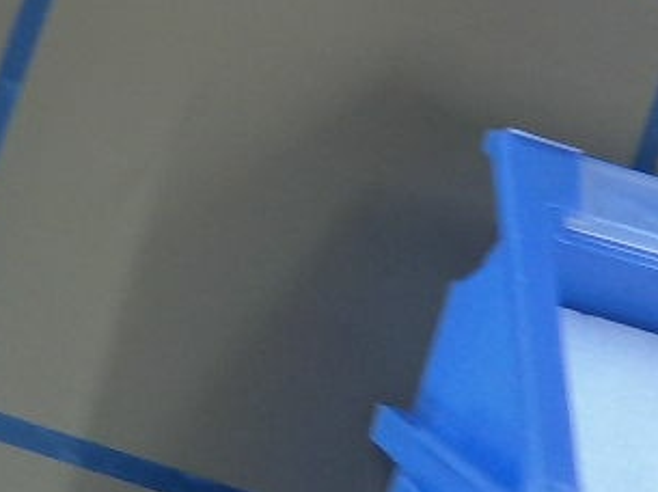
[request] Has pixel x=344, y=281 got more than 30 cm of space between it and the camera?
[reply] yes
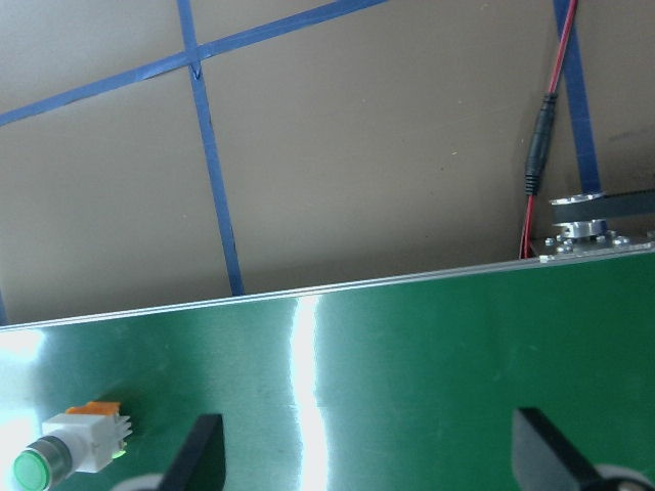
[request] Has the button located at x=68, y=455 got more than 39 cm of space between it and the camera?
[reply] no
